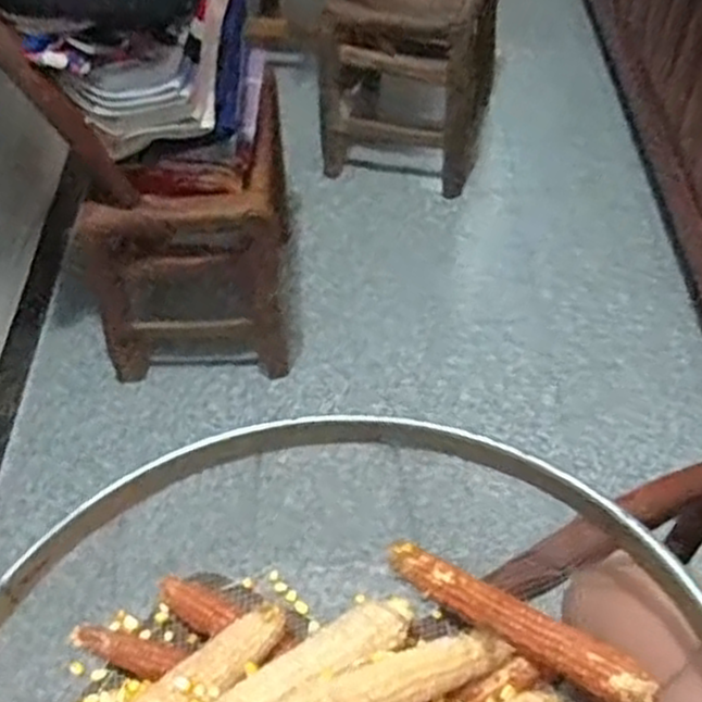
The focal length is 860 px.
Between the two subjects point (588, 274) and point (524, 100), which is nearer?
point (588, 274)

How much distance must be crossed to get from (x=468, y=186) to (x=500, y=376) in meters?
0.468

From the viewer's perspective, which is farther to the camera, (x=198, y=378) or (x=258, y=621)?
(x=198, y=378)

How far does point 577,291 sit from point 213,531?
72.3cm

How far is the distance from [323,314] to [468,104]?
50.7cm

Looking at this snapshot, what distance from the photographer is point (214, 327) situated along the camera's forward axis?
1306 millimetres

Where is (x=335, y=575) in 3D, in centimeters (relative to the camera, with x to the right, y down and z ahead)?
(-1.9, 28.4, 105.9)

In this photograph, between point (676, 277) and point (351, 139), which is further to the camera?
point (351, 139)

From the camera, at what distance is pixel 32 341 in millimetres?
1286

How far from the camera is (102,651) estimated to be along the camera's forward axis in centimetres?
58.2

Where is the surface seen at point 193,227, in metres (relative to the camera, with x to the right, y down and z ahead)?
(-0.201, -0.153, 1.124)

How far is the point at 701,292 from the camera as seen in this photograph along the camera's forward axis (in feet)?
4.586

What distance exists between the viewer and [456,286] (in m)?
1.446

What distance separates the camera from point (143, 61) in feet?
3.179

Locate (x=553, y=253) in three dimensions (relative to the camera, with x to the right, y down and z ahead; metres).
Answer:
(0.341, -0.158, 1.519)

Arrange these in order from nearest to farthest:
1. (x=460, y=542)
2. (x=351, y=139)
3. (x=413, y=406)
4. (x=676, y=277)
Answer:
(x=460, y=542) < (x=413, y=406) < (x=676, y=277) < (x=351, y=139)

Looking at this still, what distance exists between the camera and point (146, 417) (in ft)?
4.088

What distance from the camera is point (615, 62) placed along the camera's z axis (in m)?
1.904

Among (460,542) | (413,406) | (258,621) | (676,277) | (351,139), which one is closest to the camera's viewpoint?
(258,621)

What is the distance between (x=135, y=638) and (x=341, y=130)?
1242 mm

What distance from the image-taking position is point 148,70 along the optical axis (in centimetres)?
97.7

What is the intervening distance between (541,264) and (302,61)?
724mm

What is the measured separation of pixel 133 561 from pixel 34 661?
0.176 m
